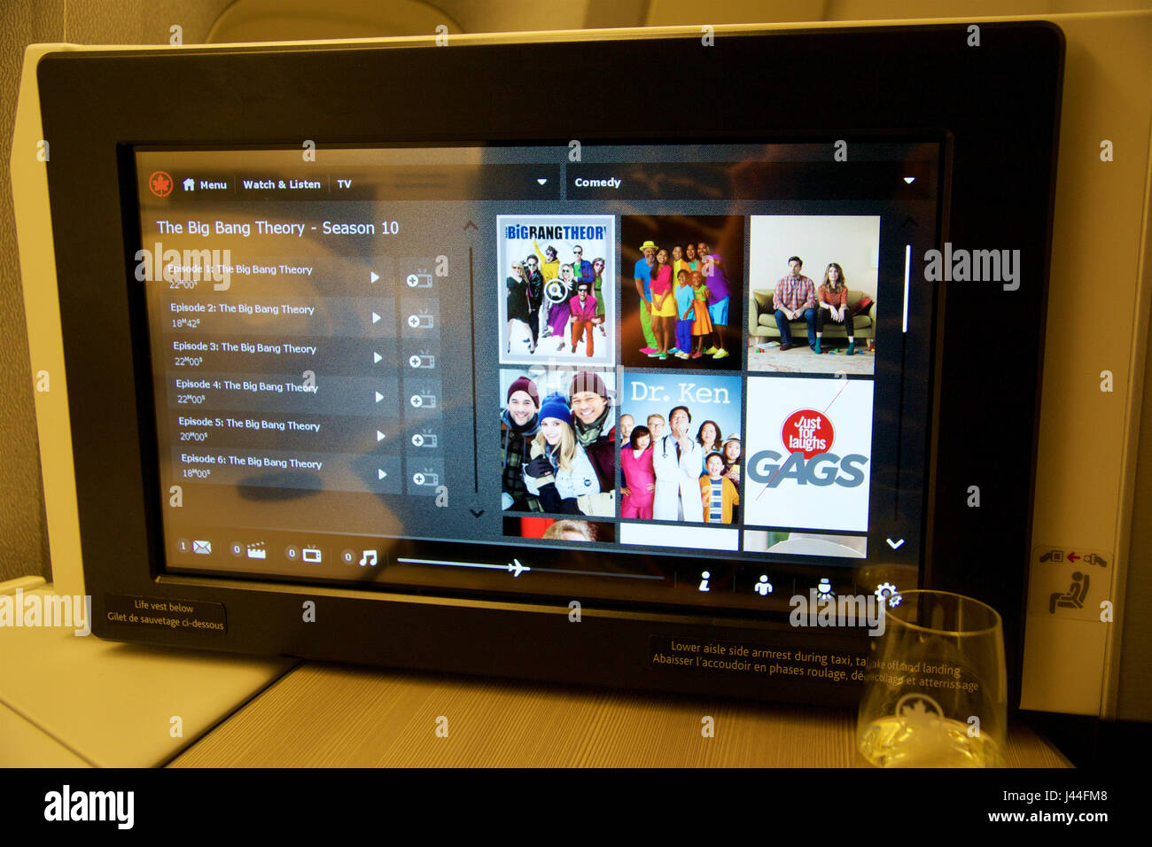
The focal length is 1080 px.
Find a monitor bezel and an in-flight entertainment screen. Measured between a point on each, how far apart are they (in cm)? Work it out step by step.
Monitor bezel: pixel (529, 631), depth: about 58.7 cm
In-flight entertainment screen: pixel (544, 368), depth: about 56.7 cm
Difference in the image plane: about 14.2 cm
Depth difference = 58.7 - 56.7 = 2.0 cm
Distance = sqrt(difference in the image plane^2 + depth difference^2) = sqrt(14.2^2 + 2.0^2) = 14.3 cm
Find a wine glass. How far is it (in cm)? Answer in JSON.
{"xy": [934, 686], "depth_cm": 48.9}
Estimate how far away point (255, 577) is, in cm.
62.2
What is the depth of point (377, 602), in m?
0.603
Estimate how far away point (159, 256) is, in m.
0.604
